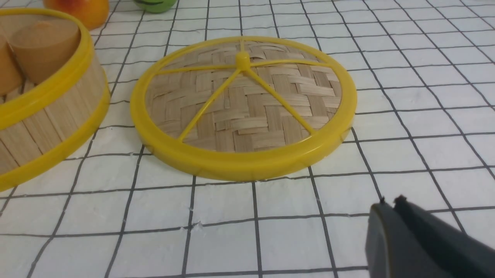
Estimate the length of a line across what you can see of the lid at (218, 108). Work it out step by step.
True span ≈ 21.5 cm
Opposite edges: (129, 108), (355, 108)
Span in the image = 355 − 129 = 226 px
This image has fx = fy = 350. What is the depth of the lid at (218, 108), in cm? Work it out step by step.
Distance from the camera = focal length × true span ÷ span in the image = 350 × 21.5 ÷ 226 = 33.3 cm
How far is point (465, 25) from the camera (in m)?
0.480
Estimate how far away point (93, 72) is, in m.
0.337
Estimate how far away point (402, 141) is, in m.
0.318
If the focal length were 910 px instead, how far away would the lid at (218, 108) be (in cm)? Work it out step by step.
Distance from the camera = focal length × true span ÷ span in the image = 910 × 21.5 ÷ 226 = 86.6 cm
